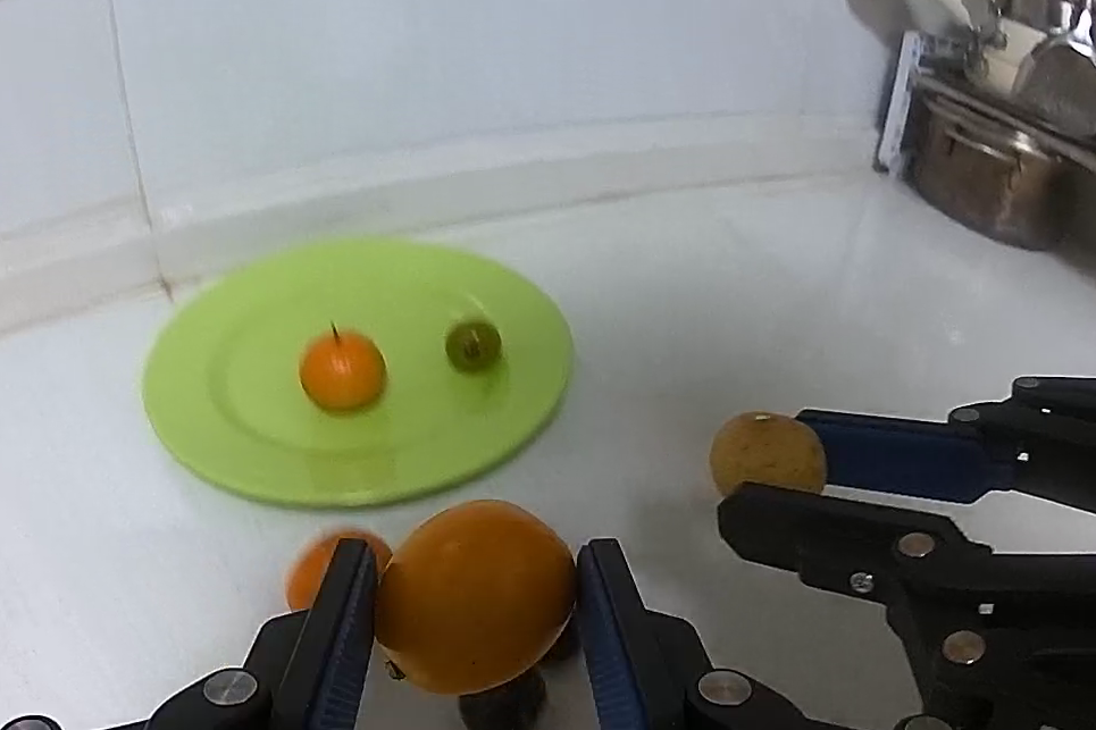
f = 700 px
<question>If the camera panned right, would the brown fruit at (758, 447)'s distance from the centre of the view grow?</question>
<answer>no</answer>
<question>If a laser pointer's dot moved from the brown fruit at (758, 447) to the orange at (474, 595) on a screen displaying this picture, would it travel right or left?</question>
<answer>left</answer>
<question>After flipping this image so left swaps with right, is the lime green plate at (228, 405) on the left or right?</question>
<answer>right</answer>
<question>If the photo were read like a map with north at the top, which of the brown fruit at (758, 447) or the orange at (474, 595) would be further south?</question>
<answer>the orange</answer>
